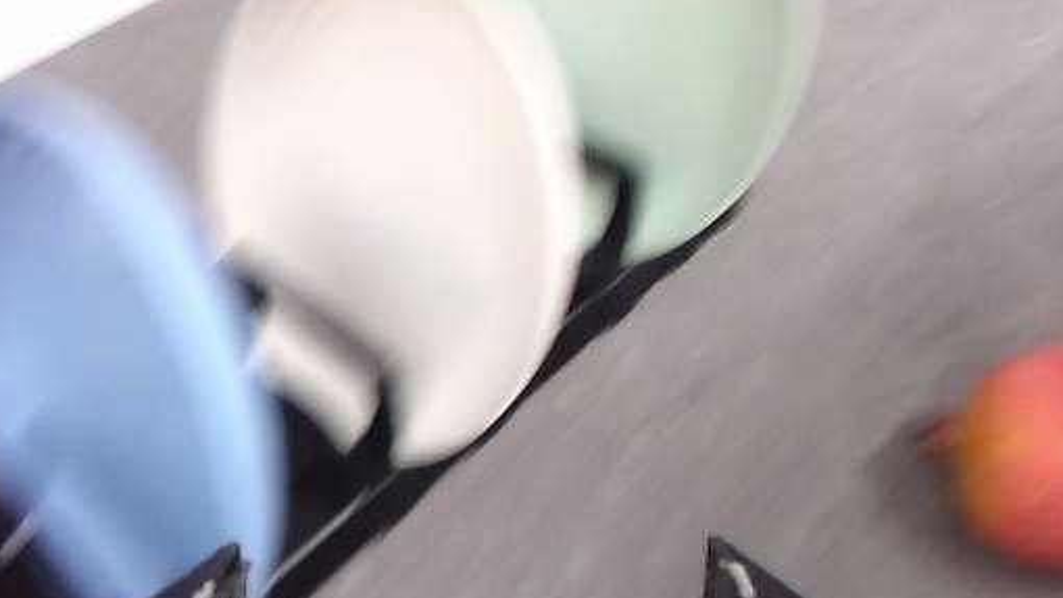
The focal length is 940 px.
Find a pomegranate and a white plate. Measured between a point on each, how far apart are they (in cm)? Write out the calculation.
Pomegranate: pixel (1041, 455), depth ≈ 32.6 cm
White plate: pixel (388, 201), depth ≈ 40.0 cm
Gap across the image ≈ 25.1 cm
Depth gap = 40.0 − 32.6 = 7.4 cm
Straight-line distance = √(gap across the image² + depth gap²) = √(25.1² + 7.4²) = 26.2 cm
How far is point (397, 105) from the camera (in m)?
0.38
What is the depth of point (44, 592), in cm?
36.2
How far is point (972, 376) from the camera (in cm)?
42.7
